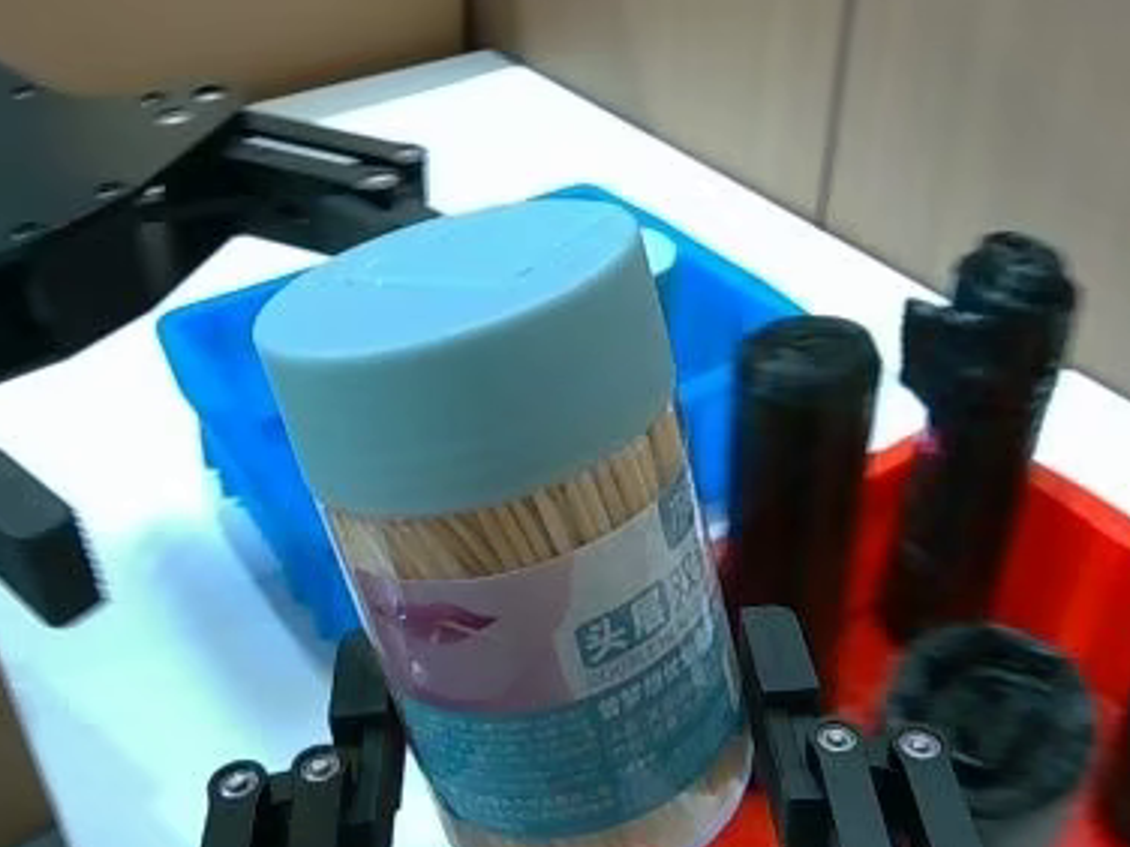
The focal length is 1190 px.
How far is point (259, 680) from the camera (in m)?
0.431
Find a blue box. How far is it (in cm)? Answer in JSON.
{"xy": [713, 298], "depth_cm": 54.0}
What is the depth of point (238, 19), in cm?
85.4
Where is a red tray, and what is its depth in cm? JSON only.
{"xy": [1086, 584], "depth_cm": 41.0}
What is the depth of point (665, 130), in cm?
81.5
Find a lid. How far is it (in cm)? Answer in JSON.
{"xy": [479, 352], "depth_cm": 11.4}
